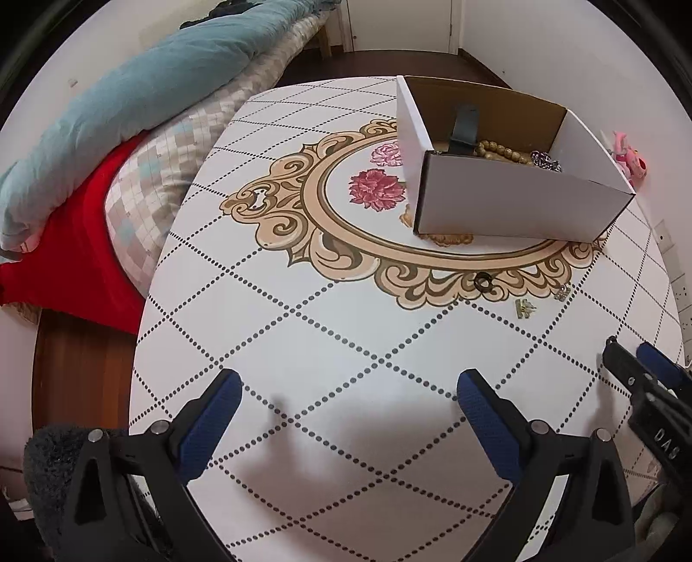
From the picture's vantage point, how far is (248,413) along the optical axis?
13.9 cm

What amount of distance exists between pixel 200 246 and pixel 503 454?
23.4cm

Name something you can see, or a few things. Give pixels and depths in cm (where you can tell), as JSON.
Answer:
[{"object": "bed", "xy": [143, 99]}, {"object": "dark ring", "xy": [484, 281]}, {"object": "table", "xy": [328, 345], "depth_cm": 15.2}, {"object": "white cardboard box", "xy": [510, 202], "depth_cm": 13.5}, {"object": "dark strap", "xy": [464, 125], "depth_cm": 15.1}]

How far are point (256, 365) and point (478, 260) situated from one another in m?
0.159

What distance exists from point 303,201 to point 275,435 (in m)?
0.167

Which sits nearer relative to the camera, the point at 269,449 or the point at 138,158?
the point at 269,449

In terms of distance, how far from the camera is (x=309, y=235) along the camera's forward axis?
183mm

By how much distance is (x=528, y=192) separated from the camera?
0.410 ft

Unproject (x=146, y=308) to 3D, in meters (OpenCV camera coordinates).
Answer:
(-0.170, 0.013, 0.175)

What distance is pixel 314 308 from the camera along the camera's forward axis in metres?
0.161

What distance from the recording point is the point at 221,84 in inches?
12.36

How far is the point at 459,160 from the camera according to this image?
0.370 feet

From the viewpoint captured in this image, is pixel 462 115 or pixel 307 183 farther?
pixel 307 183

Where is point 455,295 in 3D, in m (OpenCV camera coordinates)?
(0.066, 0.001, 0.156)

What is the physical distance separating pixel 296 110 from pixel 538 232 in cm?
29.6

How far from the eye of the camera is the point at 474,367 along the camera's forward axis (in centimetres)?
13.7

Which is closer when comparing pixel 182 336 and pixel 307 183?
pixel 182 336

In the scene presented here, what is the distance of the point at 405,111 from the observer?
0.145m
